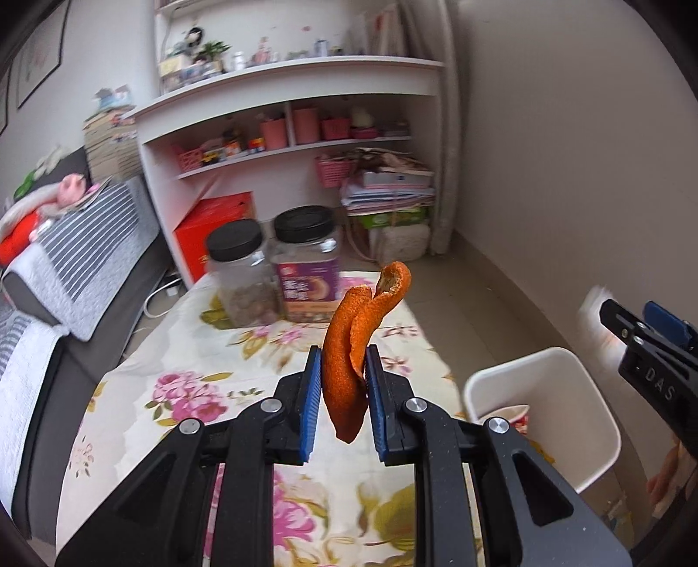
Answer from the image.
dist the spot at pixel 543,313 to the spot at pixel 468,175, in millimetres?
555
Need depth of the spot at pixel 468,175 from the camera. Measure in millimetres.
848
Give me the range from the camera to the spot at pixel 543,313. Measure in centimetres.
61.0
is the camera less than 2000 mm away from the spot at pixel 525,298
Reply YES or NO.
YES
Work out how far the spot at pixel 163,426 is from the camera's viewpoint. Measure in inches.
11.0
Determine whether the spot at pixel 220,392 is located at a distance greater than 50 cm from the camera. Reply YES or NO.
NO
